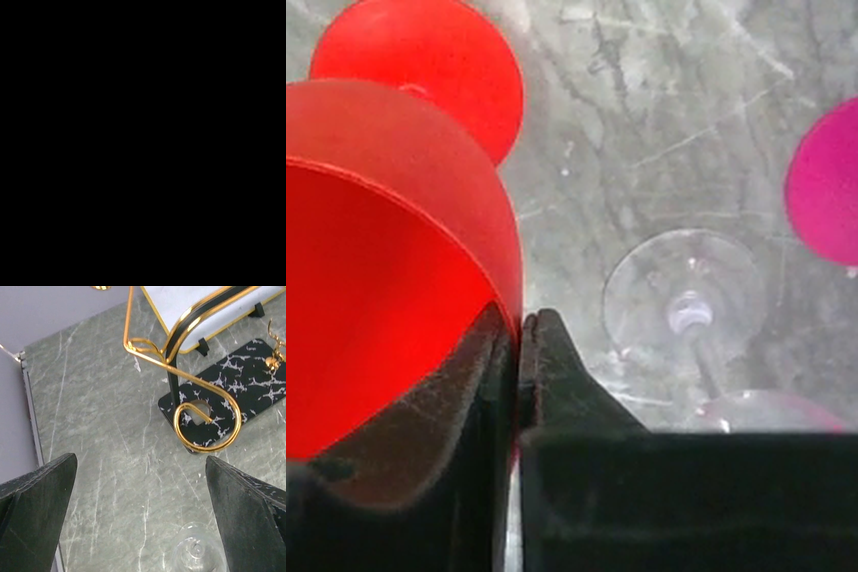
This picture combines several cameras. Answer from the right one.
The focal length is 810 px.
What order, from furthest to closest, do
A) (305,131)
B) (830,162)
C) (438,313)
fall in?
(830,162)
(438,313)
(305,131)

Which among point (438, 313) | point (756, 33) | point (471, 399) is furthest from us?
point (756, 33)

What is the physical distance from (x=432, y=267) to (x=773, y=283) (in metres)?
0.188

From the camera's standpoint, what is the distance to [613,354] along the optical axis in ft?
1.139

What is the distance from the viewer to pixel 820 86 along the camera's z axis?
0.296 m

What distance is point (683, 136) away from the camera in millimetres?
302

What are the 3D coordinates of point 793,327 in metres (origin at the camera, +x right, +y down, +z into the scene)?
(0.094, 0.017, 0.347)

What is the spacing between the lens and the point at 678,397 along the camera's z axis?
1.184 ft

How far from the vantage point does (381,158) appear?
13.4 cm

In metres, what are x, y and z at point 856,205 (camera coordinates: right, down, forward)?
(0.112, -0.032, 0.318)

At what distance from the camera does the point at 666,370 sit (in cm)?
35.3

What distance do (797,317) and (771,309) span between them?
1.3 cm

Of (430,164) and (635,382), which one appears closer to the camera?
(430,164)

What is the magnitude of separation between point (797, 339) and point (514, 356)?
249 mm

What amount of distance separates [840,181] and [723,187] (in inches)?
1.78

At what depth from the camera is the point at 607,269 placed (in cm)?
32.7

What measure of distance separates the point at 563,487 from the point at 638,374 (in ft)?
1.028

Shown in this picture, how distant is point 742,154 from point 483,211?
0.183m

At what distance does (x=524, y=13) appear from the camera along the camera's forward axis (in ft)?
0.906

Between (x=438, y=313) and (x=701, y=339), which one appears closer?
(x=438, y=313)

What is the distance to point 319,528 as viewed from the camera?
33mm

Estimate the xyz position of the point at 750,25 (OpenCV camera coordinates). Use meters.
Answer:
(0.064, -0.094, 0.283)

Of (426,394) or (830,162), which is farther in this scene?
(830,162)
